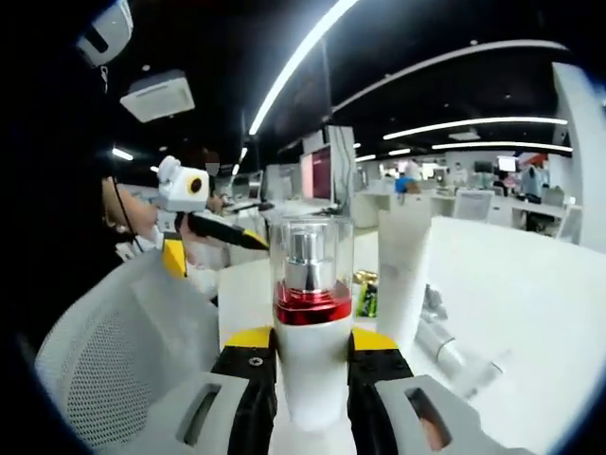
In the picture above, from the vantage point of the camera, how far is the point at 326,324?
0.269 feet

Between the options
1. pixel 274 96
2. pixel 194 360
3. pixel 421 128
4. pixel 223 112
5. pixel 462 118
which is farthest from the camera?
pixel 421 128

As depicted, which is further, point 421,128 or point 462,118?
point 421,128

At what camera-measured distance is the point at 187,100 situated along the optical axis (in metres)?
1.869

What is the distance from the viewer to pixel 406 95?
2.790 meters

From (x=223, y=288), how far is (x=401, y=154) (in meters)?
5.907

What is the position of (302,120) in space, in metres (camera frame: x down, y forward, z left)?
(-0.463, 0.708, 0.051)

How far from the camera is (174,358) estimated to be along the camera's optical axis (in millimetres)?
181

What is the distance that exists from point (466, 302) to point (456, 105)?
14.931 feet

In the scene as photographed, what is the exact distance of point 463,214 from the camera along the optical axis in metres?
1.402

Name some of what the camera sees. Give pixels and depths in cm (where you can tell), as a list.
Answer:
- grey mesh chair [114,370]
- white bottle [311,256]: 8.2 cm
- tube [402,275]: 14.1 cm

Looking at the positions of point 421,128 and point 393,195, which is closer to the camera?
point 393,195

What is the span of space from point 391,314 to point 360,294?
228 mm

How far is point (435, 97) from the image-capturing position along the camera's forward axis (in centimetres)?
261.7

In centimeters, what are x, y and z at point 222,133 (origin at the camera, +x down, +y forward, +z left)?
(-232.9, 373.9, 207.9)

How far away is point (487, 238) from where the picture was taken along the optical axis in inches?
22.45

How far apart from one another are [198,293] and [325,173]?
2.042 feet

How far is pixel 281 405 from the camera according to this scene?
0.522 feet
